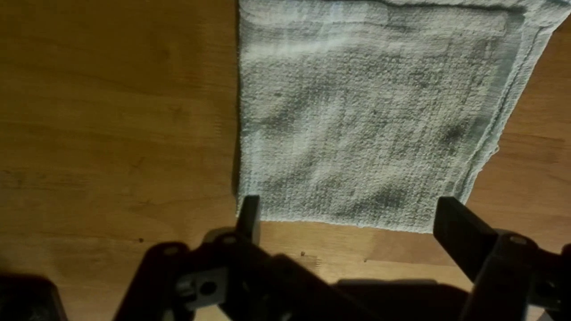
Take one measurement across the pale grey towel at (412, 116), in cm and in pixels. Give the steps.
Real size ≈ 20.4 cm
Endpoints: (241, 116), (508, 116)
Apparent size = 508 - 241 = 267 px
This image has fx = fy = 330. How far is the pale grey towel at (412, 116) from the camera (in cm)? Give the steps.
Depth = focal length × real size / apparent size = 330 × 20.4 / 267 = 25.2 cm
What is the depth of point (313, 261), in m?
0.345
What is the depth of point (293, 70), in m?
0.230
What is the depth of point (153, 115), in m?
0.257
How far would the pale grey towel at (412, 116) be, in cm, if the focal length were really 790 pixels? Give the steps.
Depth = focal length × real size / apparent size = 790 × 20.4 / 267 = 60.4 cm
